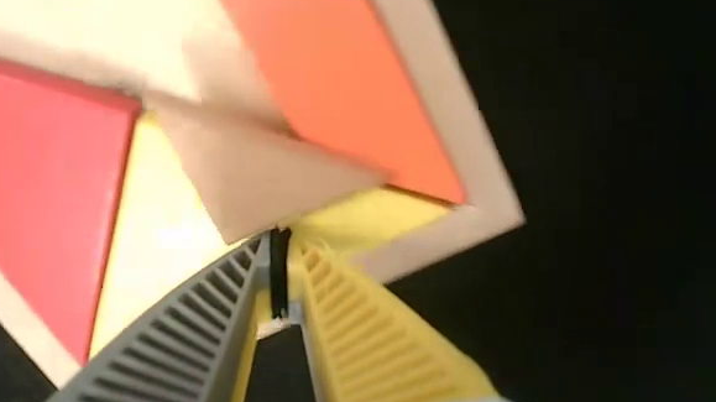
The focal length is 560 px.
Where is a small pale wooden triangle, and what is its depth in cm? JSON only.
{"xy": [259, 178], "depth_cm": 11.9}
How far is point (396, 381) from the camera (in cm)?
8.5
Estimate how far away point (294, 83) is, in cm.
11.6
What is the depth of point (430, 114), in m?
0.119
